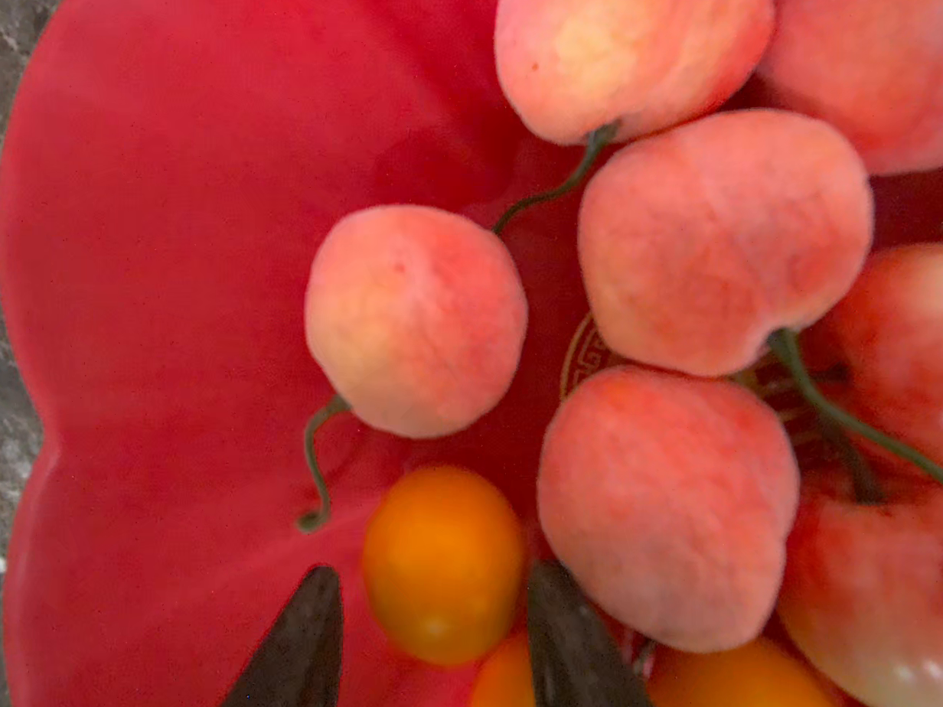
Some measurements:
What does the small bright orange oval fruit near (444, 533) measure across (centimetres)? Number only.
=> 3.0
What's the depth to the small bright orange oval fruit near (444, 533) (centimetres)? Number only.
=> 9.2
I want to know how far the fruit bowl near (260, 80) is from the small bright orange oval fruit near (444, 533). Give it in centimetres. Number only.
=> 8.4
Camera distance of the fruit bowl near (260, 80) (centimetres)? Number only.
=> 9.5
